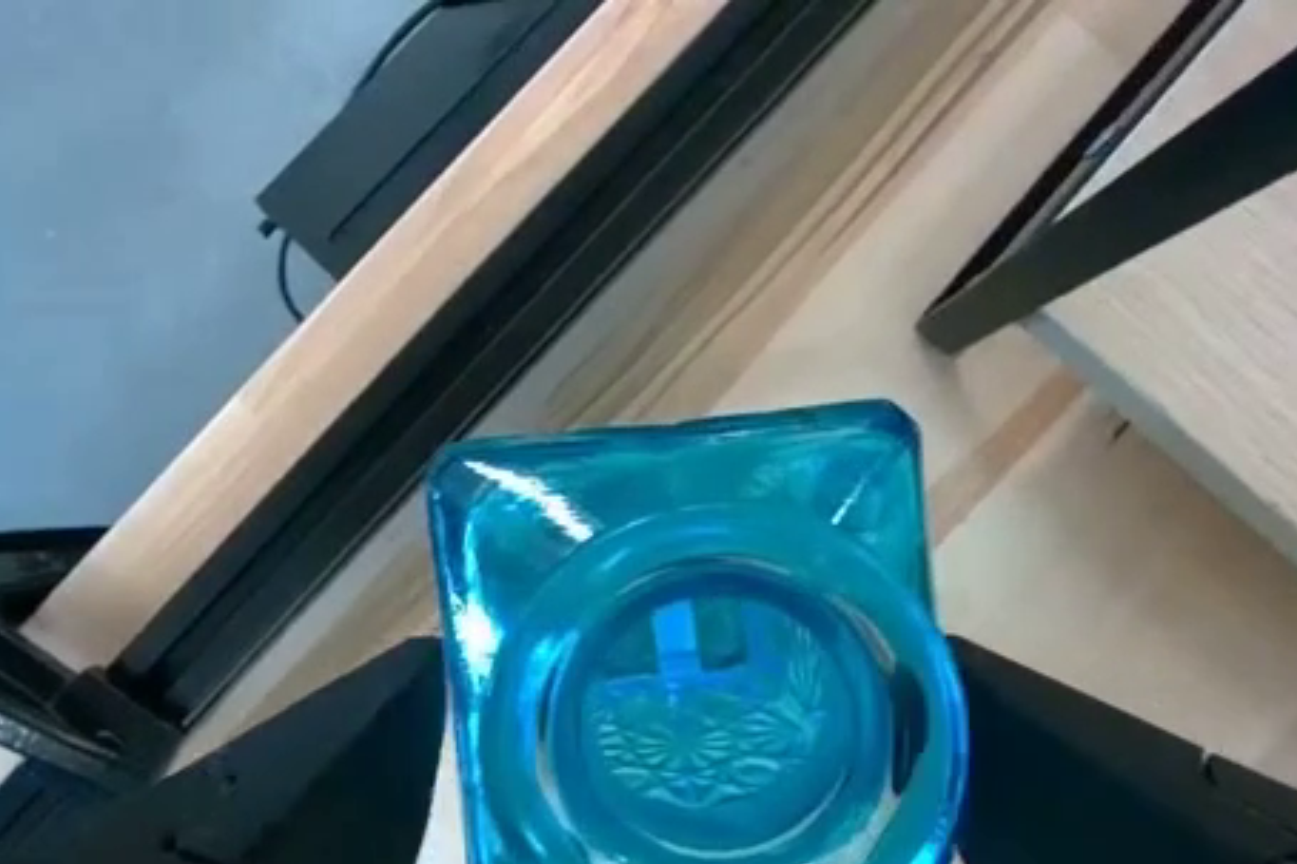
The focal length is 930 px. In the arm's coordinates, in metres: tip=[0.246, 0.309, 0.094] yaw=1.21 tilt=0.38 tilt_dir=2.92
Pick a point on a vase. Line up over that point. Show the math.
Vase: pixel (694, 711)
Spot straight below the gripper: (695, 681)
Offset right in the image ≈ -0.001 m
Offset up in the image ≈ 0.000 m
Image right, in the arm's axes = (cos(yaw), sin(yaw)) = (cos(1.21), sin(1.21)) = (0.353, 0.936)
Image up, in the arm's axes = (-sin(yaw), cos(yaw)) = (-0.936, 0.353)
Move = offset right × image right + offset up × image up = -0.001 × (0.353, 0.936) + 0.000 × (-0.936, 0.353) = (0.000, -0.001) m
Target = tip + move = (0.246, 0.309) + (0.000, -0.001) = (0.246, 0.308) m
Length of the move = √(0.000² + (-0.001)²) = 0.001 m
Already lined up (within 0.02 m)? 0.001 < 0.02, so yes
